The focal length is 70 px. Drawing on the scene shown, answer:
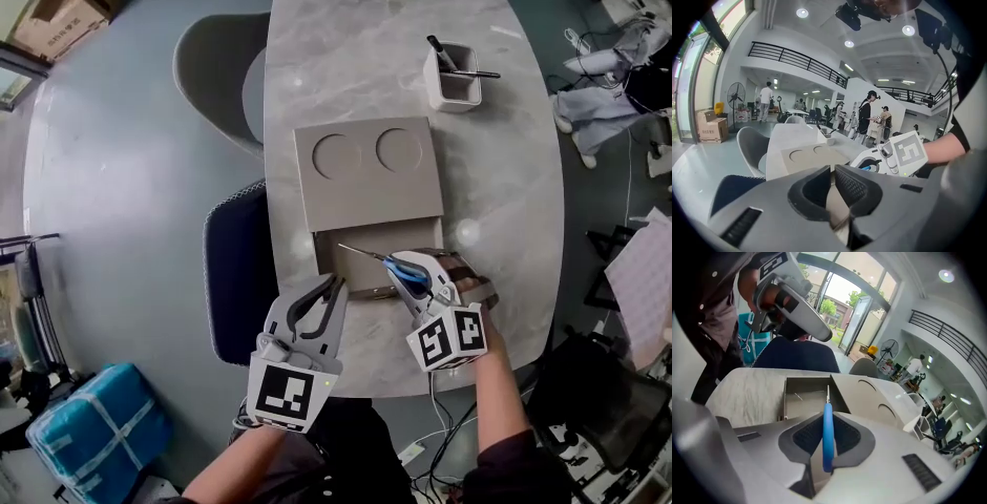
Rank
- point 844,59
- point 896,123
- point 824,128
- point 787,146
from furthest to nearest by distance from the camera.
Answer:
point 844,59
point 896,123
point 824,128
point 787,146

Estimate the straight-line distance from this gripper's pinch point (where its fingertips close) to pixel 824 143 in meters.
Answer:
0.300

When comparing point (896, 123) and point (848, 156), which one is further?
point (896, 123)

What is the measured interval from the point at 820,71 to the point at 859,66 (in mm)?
3548

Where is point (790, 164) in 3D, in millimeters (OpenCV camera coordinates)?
(-129, 118, 208)

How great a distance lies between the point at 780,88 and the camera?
16.624ft

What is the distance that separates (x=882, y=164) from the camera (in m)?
0.143

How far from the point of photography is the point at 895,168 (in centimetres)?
11.5

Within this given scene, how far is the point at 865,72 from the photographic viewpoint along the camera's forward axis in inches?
208.00

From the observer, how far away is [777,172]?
20.8cm

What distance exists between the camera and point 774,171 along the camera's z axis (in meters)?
0.204

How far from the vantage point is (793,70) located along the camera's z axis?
2.630 meters

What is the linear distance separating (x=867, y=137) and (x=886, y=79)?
6.179m

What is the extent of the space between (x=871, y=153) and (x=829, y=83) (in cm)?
449.3

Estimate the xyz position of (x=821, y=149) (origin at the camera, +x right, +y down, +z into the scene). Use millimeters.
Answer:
(-44, 105, 345)

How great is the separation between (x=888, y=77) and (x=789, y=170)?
842.5 centimetres

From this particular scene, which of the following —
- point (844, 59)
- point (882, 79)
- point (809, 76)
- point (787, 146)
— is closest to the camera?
point (787, 146)

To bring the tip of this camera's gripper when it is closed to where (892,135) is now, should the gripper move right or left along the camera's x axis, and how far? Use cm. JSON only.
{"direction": "right", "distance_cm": 284.7}

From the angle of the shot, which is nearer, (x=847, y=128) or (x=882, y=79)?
(x=847, y=128)

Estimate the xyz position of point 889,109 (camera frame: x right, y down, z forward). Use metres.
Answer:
(2.764, -0.848, 2.921)

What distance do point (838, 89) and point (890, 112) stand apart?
3.190m

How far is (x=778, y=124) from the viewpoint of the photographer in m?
0.666

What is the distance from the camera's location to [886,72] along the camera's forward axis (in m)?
4.407

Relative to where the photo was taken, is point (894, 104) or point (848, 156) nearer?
point (848, 156)

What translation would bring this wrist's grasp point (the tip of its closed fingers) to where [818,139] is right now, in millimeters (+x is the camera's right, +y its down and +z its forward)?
(-102, 41, 434)

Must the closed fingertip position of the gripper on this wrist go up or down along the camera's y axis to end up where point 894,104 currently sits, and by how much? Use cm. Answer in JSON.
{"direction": "up", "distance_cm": 113.4}

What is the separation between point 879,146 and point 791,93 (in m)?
7.317
